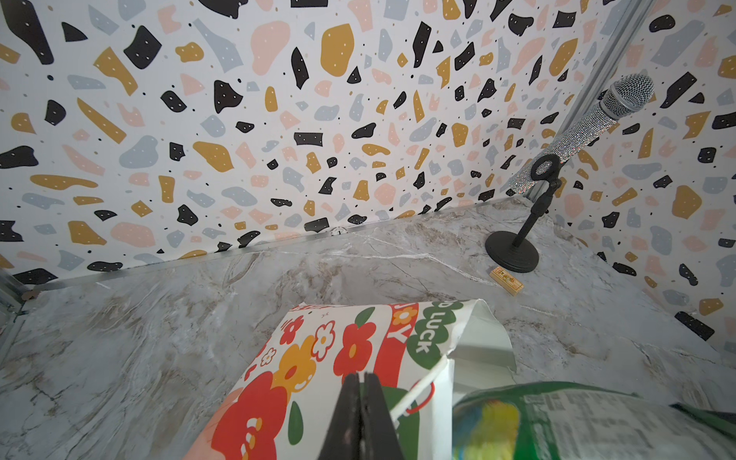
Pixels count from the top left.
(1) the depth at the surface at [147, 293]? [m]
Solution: about 0.444 meters
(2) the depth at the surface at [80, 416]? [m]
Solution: about 0.315 meters
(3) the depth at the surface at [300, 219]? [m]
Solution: about 0.584 meters
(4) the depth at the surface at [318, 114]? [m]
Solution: about 0.463 meters
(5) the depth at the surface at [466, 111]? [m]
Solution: about 0.576 meters
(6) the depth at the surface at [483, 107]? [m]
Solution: about 0.584 meters
